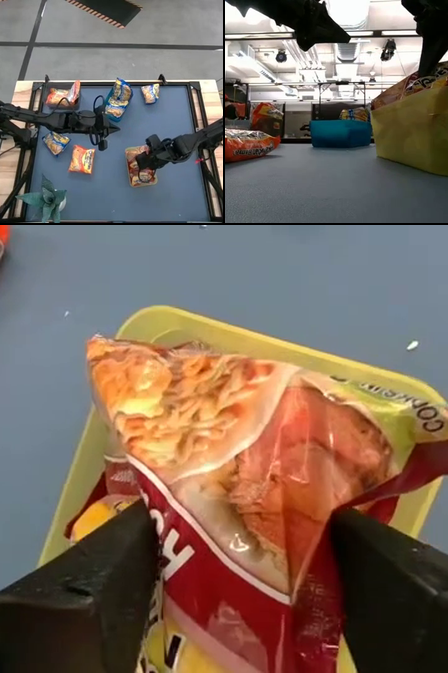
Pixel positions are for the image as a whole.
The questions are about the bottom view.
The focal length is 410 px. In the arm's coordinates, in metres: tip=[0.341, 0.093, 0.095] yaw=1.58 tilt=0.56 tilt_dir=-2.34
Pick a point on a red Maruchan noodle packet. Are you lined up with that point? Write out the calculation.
Red Maruchan noodle packet: at (246, 474)
Spot straight below the gripper: (247, 516)
Error right in the picture: about 0.008 m
Error up in the picture: about 0.012 m
Picture right, in the arm's axes = (cos(yaw), sin(yaw)) = (cos(1.58), sin(1.58)) = (-0.009, 1.000)
Picture up, in the arm's axes = (-sin(yaw), cos(yaw)) = (-1.000, -0.009)
Move = error right * picture right + error up * picture up = 0.008 * (-0.009, 1.000) + 0.012 * (-1.000, -0.009) = (-0.012, 0.008) m
Goal = tip + move = (0.341, 0.093) + (-0.012, 0.008) = (0.329, 0.101) m
Distance to move = sqrt((-0.012)^2 + 0.008^2) = 0.014 m
Lined up (within 0.02 m)? 0.014 < 0.02, so yes
